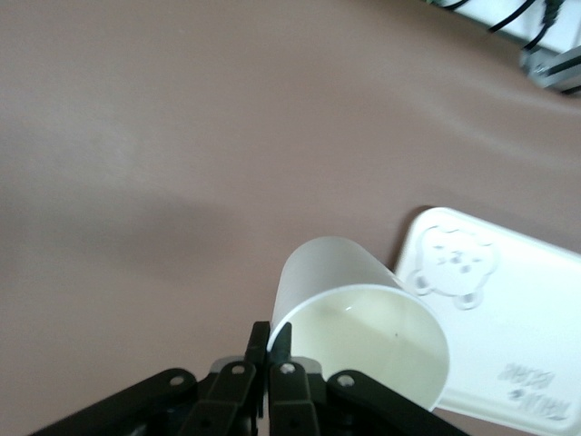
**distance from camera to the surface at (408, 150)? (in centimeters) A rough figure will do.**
39 centimeters, roughly.

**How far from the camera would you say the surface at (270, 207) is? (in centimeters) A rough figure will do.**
The camera is 38 centimeters from the surface at (270, 207).

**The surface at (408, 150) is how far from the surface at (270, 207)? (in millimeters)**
Close to 166 millimeters.

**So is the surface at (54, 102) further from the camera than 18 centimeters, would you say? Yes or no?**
yes

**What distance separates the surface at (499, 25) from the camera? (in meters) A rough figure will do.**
About 0.39 meters from the camera.

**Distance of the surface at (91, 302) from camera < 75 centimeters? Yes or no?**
yes

